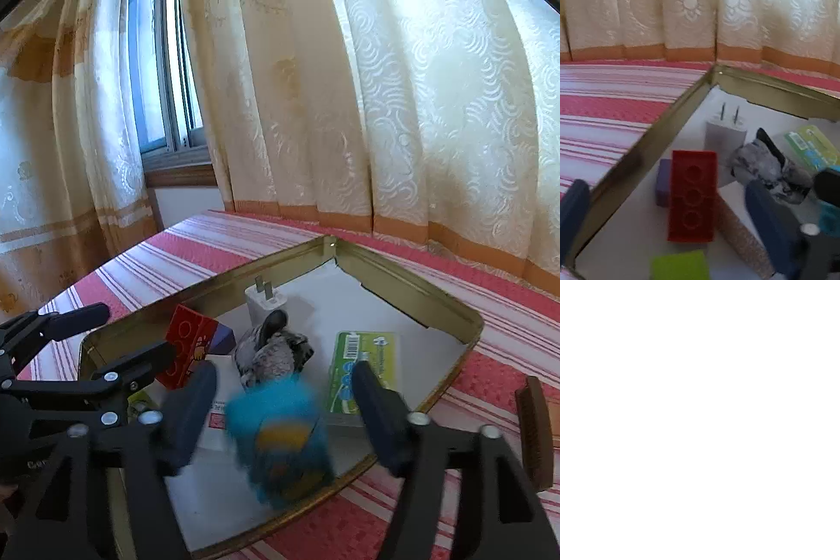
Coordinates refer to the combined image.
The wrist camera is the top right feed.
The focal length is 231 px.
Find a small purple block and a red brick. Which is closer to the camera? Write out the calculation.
Small purple block: pixel (663, 183), depth ≈ 17.6 cm
Red brick: pixel (692, 196), depth ≈ 14.9 cm
Compare the depths: 14.9 < 17.6
Closer: red brick
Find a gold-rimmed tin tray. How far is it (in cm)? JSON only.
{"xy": [635, 150], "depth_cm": 17.5}
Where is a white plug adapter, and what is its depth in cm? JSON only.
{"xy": [726, 134], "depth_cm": 19.4}
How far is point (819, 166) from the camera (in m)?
0.172
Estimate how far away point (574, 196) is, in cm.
8.9
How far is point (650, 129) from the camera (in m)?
0.189
